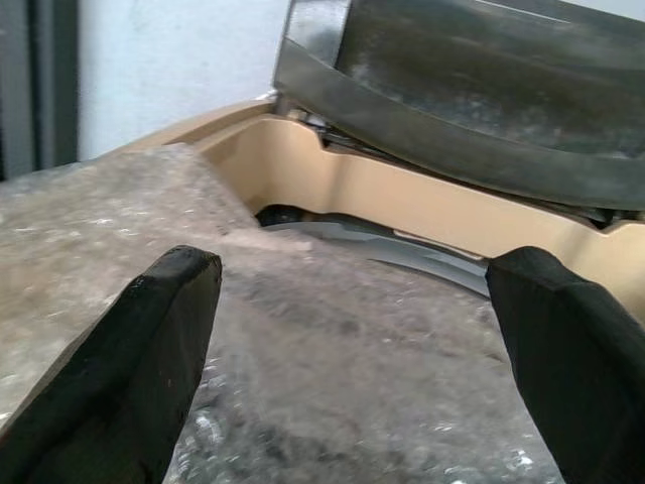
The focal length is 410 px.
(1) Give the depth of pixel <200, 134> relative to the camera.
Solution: About 28.6 cm.
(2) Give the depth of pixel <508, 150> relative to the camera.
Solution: About 39.0 cm.
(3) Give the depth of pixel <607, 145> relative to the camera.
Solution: About 37.9 cm.
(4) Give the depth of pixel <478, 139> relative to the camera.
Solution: About 39.1 cm.
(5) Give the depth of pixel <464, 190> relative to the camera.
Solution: About 40.6 cm.
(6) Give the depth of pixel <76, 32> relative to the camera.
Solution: About 56.2 cm.
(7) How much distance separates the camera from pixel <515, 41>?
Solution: Looks like 37.7 cm.
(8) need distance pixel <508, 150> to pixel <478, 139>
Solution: I get 3.1 cm.
